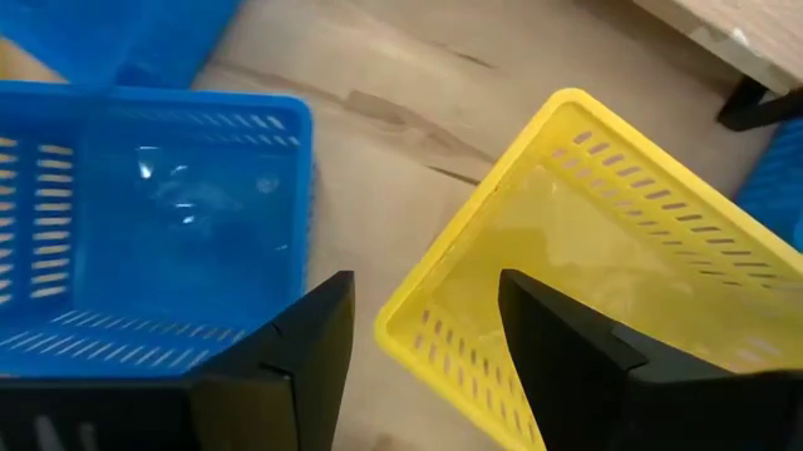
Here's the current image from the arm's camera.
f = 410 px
How much farther forward along the gripper's axis is the yellow basket at [590, 213] than the fingertips?
A. 9 cm
B. 17 cm
C. 4 cm
D. 34 cm
A. 9 cm
How far forward along the gripper's pointing direction does the blue basket at [154, 176] sit relative to the gripper's fingertips?
A. 11 cm
B. 4 cm
C. 7 cm
A. 11 cm
Which horizontal and vertical shift centers the end effector on the blue basket at [154, 176]?
A. 14 cm to the right, then 0 cm up
B. 14 cm to the left, then 0 cm up
B. 14 cm to the left, then 0 cm up
Is the yellow basket at [590, 213] found on the right side of the jaws from the camera's view?
A. No
B. Yes
B. Yes
